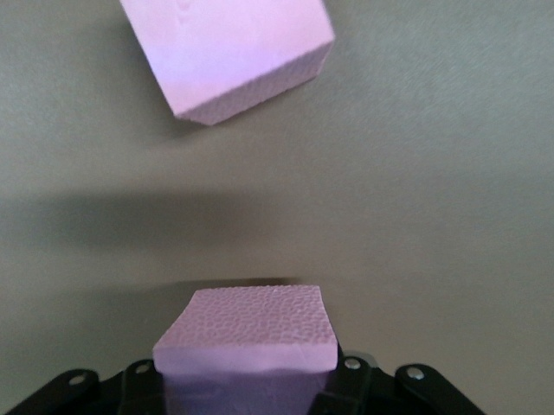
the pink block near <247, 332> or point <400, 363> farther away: point <400, 363>
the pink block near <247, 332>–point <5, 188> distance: 16.2 centimeters
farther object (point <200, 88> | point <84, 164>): point <84, 164>
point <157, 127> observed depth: 17.3 centimeters
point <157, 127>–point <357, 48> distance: 10.8 centimeters
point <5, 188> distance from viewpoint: 18.1 centimeters
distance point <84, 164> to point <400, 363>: 21.0 centimeters
